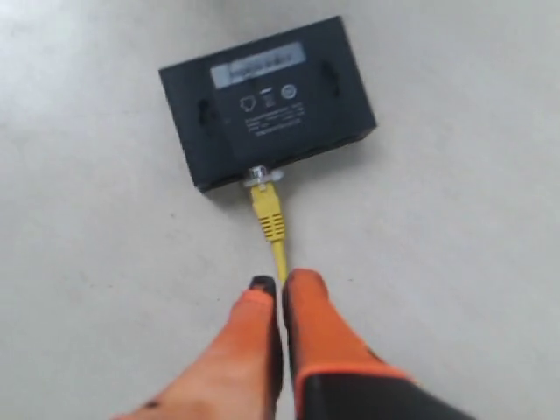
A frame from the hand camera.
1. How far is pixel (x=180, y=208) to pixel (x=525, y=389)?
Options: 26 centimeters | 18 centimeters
18 centimeters
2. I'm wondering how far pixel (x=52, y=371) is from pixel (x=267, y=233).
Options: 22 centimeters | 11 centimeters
11 centimeters
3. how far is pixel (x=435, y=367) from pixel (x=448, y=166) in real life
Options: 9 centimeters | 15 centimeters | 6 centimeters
9 centimeters
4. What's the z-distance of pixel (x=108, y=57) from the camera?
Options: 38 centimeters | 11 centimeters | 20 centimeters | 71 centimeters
20 centimeters
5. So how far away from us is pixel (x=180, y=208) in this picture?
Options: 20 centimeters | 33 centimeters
20 centimeters
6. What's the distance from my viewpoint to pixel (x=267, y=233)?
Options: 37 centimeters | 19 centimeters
19 centimeters
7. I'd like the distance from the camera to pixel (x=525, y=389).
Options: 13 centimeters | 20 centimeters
20 centimeters
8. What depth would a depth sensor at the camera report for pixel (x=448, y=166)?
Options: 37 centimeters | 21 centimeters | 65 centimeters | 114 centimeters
21 centimeters
